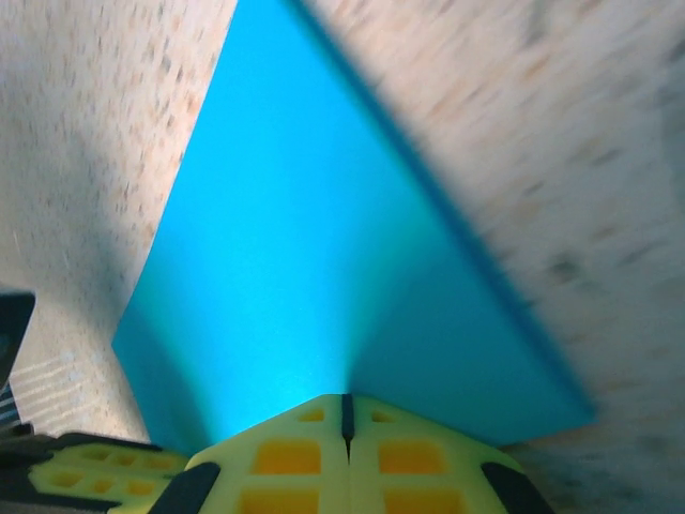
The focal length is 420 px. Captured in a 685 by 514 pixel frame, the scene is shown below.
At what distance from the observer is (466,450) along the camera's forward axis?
0.214ft

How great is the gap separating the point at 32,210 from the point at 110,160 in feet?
0.473

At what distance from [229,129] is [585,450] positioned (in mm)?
96

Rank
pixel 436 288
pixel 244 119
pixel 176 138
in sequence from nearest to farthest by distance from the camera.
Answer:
pixel 436 288, pixel 244 119, pixel 176 138

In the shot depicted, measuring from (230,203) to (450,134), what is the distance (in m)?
0.064

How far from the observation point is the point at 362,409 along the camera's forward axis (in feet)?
0.265

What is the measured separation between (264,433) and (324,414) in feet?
0.041

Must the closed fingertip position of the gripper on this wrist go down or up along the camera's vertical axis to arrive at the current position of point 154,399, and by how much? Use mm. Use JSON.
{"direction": "down", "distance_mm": 27}

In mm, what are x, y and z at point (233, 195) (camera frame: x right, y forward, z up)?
(-28, 106, 17)

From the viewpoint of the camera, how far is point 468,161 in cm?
6.3

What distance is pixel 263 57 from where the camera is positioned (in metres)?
0.087

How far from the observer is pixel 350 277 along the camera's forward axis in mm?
85

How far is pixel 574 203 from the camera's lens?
55 mm

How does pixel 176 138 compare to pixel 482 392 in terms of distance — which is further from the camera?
pixel 176 138

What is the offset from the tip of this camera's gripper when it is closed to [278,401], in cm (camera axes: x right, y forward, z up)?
(-1.9, 2.2, -0.4)

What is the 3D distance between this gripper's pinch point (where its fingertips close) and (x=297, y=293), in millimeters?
30

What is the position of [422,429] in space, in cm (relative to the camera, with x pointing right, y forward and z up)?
(1.4, 7.2, -2.9)

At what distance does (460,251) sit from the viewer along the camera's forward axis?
67mm

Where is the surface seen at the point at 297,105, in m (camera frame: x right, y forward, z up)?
(-0.009, 0.084, 0.031)

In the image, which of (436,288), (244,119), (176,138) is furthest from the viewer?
(176,138)

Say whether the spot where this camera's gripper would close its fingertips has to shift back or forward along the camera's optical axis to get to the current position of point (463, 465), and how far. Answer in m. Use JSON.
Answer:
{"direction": "back", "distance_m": 0.032}

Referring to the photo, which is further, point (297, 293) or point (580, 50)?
point (297, 293)

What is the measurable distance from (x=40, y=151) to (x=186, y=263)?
0.480ft

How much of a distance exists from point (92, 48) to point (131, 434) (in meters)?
0.189

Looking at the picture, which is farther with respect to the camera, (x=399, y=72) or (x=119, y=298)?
(x=119, y=298)

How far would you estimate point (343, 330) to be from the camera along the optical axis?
0.296ft

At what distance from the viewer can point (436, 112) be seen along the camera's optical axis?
2.56 inches
